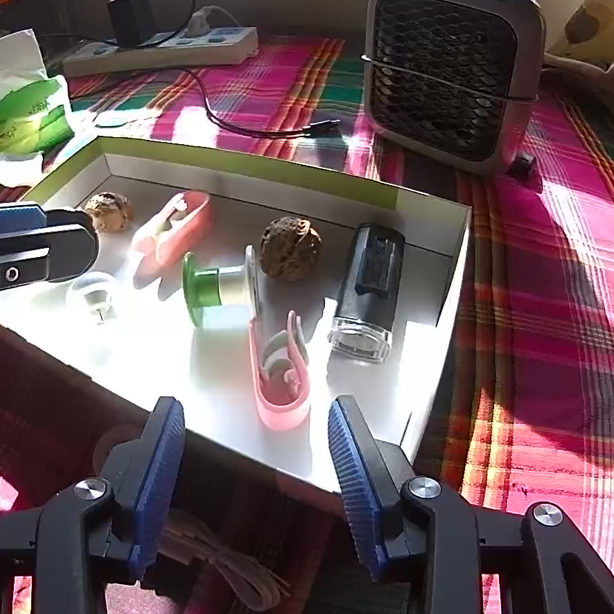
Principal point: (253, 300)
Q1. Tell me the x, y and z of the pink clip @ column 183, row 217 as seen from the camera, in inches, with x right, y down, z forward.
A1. (-1.4, -1.8, 8.9)

